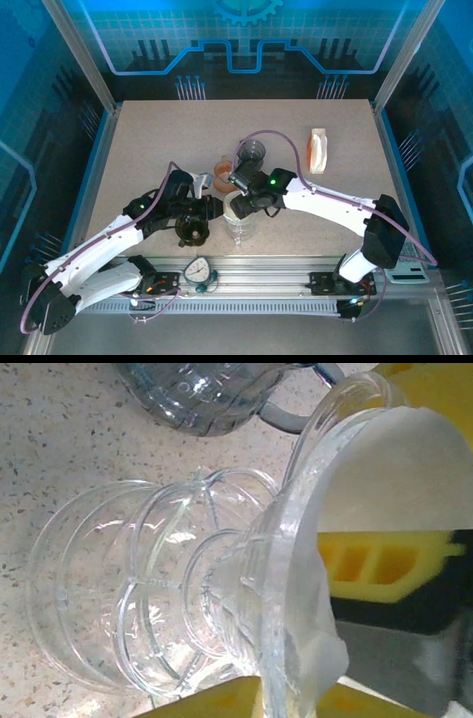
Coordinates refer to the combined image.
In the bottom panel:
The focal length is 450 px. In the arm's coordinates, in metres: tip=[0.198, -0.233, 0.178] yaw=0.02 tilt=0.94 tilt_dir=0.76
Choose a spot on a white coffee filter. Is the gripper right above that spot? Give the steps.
White coffee filter: pixel (405, 475)
Going straight down, the gripper lands at: (33, 633)
Error right in the picture ≈ 0.050 m
Error up in the picture ≈ 0.056 m
Picture right, in the arm's axes = (cos(yaw), sin(yaw)) = (cos(0.02), sin(0.02)) = (1.000, 0.020)
Picture up, in the arm's axes = (-sin(yaw), cos(yaw)) = (-0.020, 1.000)
Move = error right × picture right + error up × picture up = 0.050 × (1.000, 0.020) + 0.056 × (-0.020, 1.000) = (0.049, 0.057) m
Goal = tip + move = (0.198, -0.233) + (0.049, 0.057) = (0.247, -0.176) m
Length of the move = √(0.049² + 0.057²) = 0.075 m
Lined up (within 0.02 m)? 0.075 ≥ 0.02, so no
